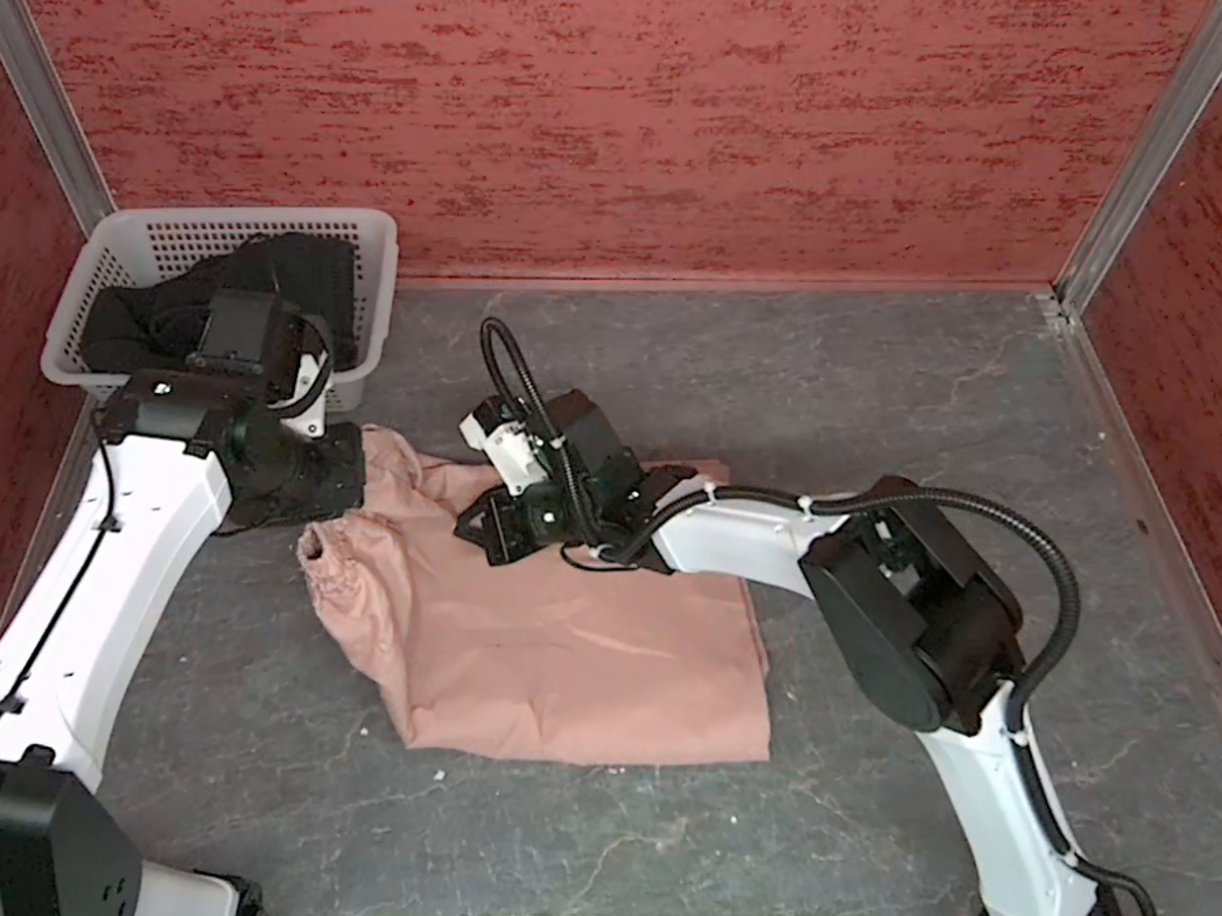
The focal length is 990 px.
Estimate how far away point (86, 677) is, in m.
0.447
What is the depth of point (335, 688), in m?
0.908
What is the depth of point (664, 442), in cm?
109.7
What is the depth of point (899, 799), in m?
0.853
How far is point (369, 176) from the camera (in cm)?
114.3
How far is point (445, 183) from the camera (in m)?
1.147
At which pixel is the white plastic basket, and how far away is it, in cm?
(129, 249), 116.5 cm
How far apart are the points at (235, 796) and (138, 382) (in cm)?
45.3
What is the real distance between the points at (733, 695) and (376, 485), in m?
0.365
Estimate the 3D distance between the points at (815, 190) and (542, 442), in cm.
53.5
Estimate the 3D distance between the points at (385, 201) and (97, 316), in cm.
34.3
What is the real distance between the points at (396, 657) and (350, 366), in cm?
33.8
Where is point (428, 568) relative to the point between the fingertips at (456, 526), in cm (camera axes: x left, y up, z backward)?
2.5, -3.7, 2.2
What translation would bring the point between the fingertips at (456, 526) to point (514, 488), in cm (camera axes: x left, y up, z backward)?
-6.0, 4.6, 7.9
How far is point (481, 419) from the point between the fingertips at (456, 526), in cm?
12.2
